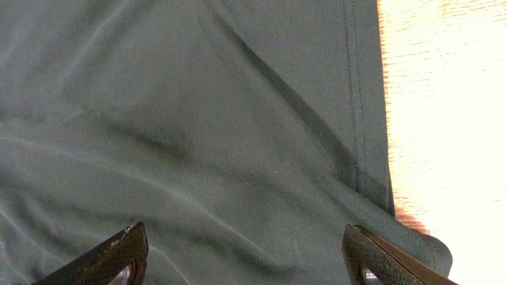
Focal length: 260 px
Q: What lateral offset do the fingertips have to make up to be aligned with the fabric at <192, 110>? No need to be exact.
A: 0.05 m to the left
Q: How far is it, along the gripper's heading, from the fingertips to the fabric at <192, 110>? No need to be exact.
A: 0.12 m
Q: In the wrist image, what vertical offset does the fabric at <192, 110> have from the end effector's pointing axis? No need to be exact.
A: 0.01 m up
